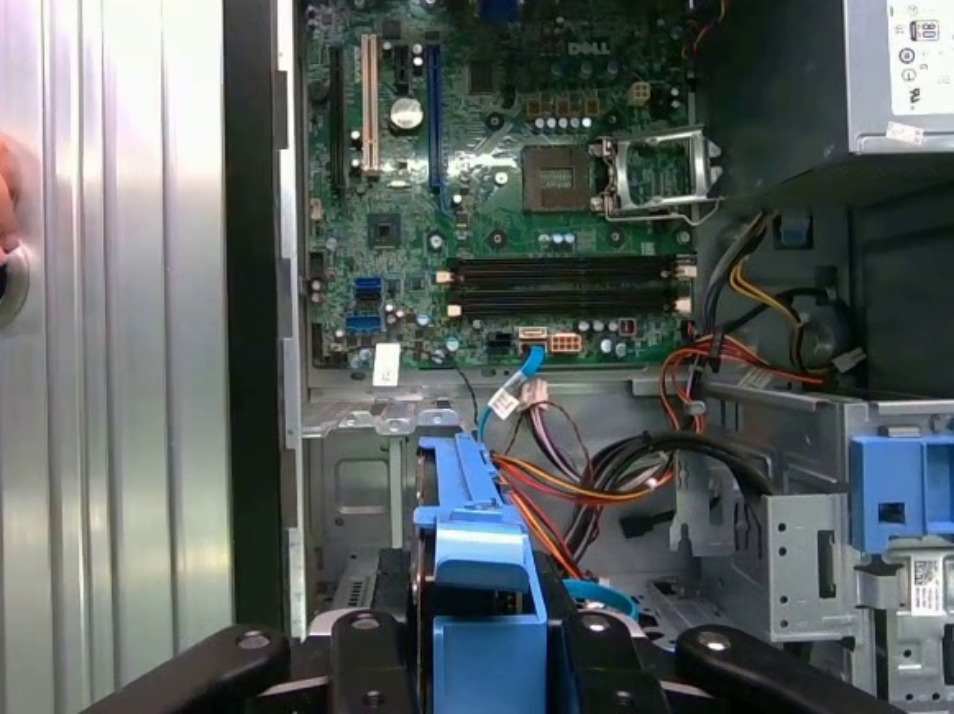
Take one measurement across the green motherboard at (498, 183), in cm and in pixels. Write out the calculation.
Actual size: about 21.8 cm
Endpoints: (498, 22), (500, 364)
Apparent size = sqrt((500 - 498)^2 + (364 - 22)^2) = 342 px
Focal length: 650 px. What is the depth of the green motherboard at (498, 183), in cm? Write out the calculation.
Distance = focal length * actual size / apparent size = 650 * 21.8 / 342 = 41.4 cm
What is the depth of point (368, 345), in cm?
40.8
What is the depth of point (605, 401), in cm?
42.0
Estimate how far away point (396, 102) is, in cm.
40.8
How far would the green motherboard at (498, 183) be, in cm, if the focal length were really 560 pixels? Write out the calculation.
Distance = focal length * actual size / apparent size = 560 * 21.8 / 342 = 35.7 cm
